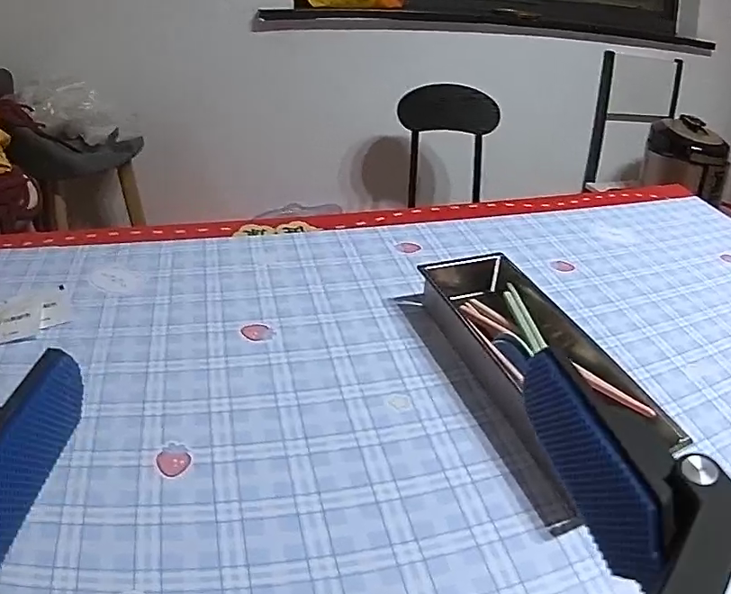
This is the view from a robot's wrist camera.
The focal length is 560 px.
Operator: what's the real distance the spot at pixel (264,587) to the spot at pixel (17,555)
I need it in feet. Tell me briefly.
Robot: About 0.5 feet.
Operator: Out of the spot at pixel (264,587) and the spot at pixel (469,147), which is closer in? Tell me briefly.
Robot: The spot at pixel (264,587), I think.
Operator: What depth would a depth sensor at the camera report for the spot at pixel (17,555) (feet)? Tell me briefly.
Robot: Its depth is about 0.9 feet.
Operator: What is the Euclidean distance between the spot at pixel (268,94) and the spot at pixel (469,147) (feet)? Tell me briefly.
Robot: approx 1.9 feet
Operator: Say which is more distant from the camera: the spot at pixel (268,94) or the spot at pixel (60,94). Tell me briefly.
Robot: The spot at pixel (268,94) is farther.
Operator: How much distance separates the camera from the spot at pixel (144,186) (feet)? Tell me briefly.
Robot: Around 4.3 feet.
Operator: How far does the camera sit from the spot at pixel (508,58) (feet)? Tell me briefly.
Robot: The spot at pixel (508,58) sits about 4.6 feet away.
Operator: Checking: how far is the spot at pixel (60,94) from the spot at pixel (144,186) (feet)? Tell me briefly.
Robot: Roughly 1.2 feet.
